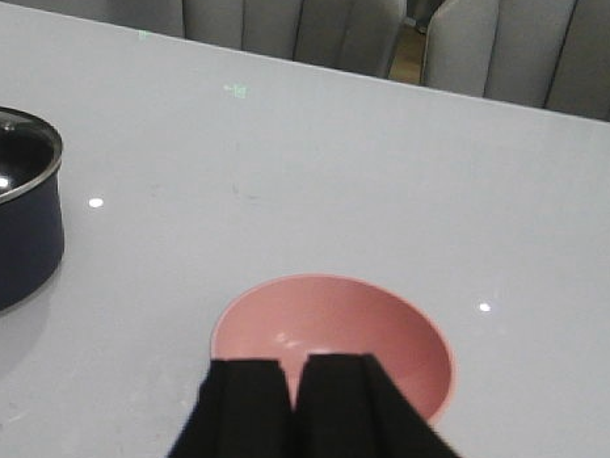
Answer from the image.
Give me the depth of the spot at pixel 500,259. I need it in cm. 55.1 centimetres
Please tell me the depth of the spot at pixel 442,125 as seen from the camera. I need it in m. 0.784 metres
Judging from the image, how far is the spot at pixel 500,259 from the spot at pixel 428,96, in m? 0.370 metres
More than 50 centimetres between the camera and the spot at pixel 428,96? Yes
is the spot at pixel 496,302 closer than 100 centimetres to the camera Yes
